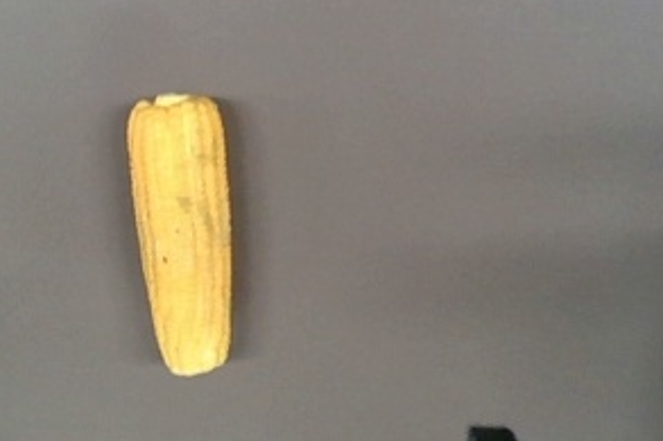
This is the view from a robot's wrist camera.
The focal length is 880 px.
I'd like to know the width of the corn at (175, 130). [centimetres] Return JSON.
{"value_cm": 4.8}
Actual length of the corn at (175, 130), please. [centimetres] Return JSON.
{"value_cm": 15.2}
